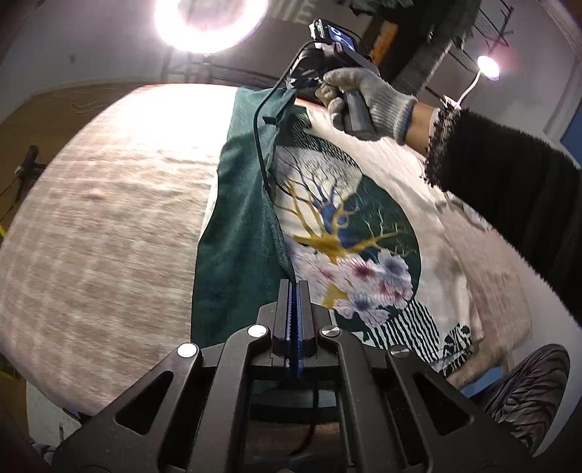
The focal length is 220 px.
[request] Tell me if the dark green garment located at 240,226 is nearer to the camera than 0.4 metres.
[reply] yes
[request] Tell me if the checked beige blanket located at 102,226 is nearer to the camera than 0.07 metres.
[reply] no
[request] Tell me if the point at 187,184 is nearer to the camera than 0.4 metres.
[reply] yes
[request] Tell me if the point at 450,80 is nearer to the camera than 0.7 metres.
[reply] no
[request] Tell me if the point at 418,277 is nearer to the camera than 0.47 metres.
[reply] yes
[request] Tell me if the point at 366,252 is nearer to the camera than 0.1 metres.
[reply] no
